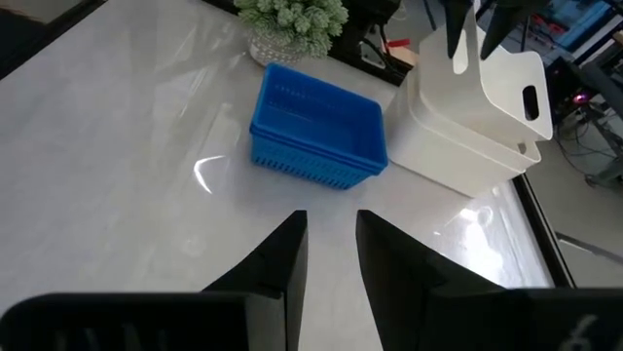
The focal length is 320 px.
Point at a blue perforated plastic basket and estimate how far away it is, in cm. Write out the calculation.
Location: (316, 125)
Edge pixels: (307, 179), (335, 86)
Apparent size = √((335 - 307)² + (179 - 86)²) = 97 px
Actual size ≈ 12.2 cm
Distance = focal length × actual size / apparent size = 320 × 12.2 / 97 = 40.2 cm
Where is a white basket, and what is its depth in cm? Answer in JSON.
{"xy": [435, 147], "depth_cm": 43.5}
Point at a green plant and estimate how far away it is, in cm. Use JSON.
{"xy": [299, 22], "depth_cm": 40.2}
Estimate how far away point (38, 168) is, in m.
0.273
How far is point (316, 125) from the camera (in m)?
0.430
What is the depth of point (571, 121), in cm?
304.1
